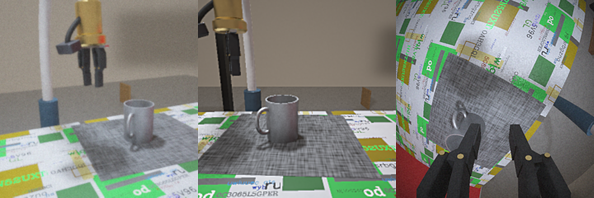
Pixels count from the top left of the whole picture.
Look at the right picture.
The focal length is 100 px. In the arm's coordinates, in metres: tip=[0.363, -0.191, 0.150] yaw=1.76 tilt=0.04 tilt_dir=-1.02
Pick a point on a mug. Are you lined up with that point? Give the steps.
Mug: at (462, 128)
Going straight down, the gripper lands at: (498, 94)
Offset right in the image ~ -0.078 m
Offset up in the image ~ -0.059 m
Image right, in the arm's axes = (cos(yaw), sin(yaw)) = (cos(1.76), sin(1.76)) = (-0.188, 0.982)
Image up, in the arm's axes = (-sin(yaw), cos(yaw)) = (-0.982, -0.188)
Move = offset right * image right + offset up * image up = -0.078 * (-0.188, 0.982) + (-0.059) * (-0.982, -0.188) = (0.073, -0.066) m
New position = tip + move = (0.363, -0.191) + (0.073, -0.066) = (0.436, -0.257) m
Distance to move = sqrt(0.073**2 + (-0.066)**2) = 0.098 m
Lined up (within 0.02 m)? 0.098 >= 0.02, so no
